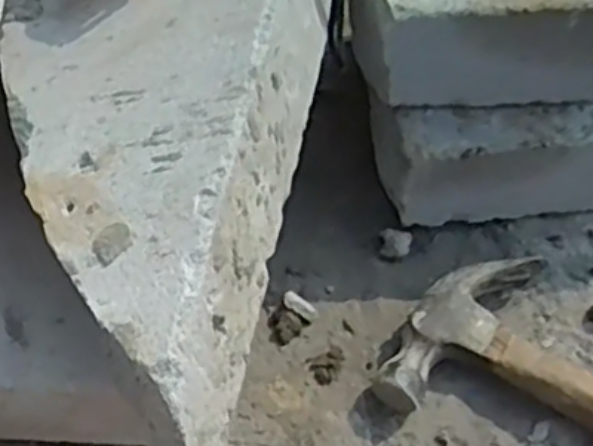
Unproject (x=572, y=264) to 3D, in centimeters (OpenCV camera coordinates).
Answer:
(18.4, 2.9, 57.6)

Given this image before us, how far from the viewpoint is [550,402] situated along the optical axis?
495mm

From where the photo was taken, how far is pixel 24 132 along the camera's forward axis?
1.309 feet

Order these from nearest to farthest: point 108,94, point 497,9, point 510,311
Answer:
1. point 108,94
2. point 497,9
3. point 510,311

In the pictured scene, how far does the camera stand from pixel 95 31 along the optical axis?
1.376ft

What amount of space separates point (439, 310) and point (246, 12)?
21.6cm

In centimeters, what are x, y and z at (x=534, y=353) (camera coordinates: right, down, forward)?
(14.0, 7.8, 50.5)

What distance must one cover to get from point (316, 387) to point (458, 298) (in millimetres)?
102

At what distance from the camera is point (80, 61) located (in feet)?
1.35

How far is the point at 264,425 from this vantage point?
1.606ft

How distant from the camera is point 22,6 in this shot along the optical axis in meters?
0.45

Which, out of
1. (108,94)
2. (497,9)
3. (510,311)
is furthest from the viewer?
(510,311)

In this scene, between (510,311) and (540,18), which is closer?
(540,18)

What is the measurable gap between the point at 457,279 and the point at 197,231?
0.780 ft

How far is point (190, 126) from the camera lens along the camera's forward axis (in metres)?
0.37

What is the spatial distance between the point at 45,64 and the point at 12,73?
0.061 feet

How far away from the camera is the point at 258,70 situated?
38.1 cm

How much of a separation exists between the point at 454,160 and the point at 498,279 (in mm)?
88

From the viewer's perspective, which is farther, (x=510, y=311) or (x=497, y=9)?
(x=510, y=311)

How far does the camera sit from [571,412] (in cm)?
49.1

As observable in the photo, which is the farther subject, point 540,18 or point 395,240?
point 395,240

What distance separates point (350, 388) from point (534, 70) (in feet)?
0.72

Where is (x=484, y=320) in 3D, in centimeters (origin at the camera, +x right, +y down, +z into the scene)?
(11.1, 6.0, 50.9)
